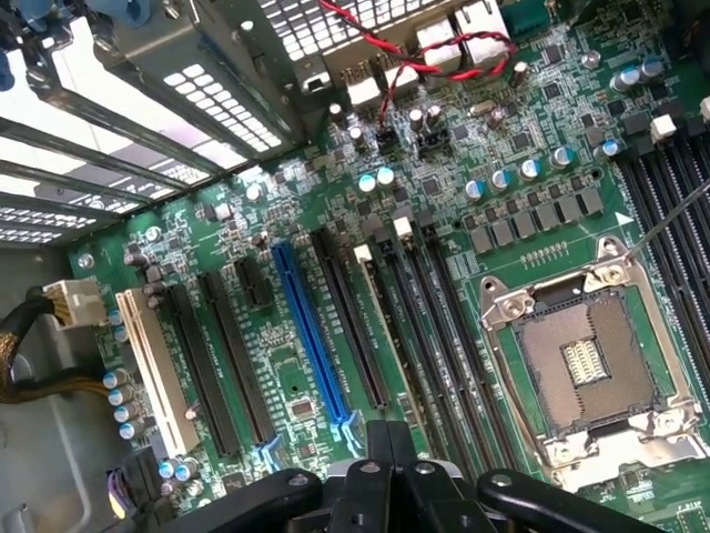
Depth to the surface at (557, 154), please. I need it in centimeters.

19.4 cm

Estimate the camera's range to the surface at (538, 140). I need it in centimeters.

20.3 cm

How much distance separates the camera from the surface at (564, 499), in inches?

3.4 in

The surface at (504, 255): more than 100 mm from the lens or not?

yes

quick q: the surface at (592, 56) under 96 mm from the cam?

no

